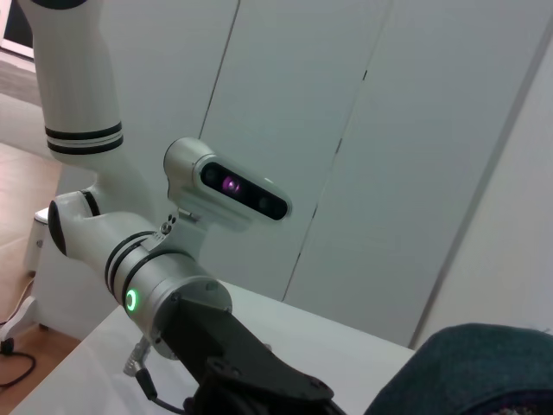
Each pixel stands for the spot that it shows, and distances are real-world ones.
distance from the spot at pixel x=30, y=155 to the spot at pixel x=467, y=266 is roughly 2.74 m
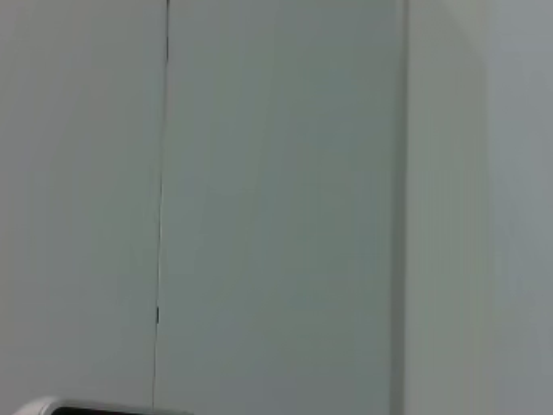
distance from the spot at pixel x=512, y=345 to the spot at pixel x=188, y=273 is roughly 0.57 m
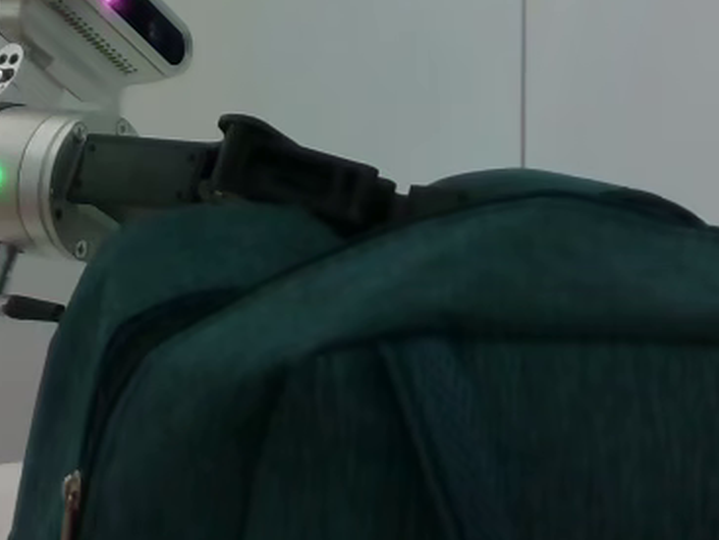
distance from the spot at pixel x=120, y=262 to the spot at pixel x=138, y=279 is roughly 0.01 m
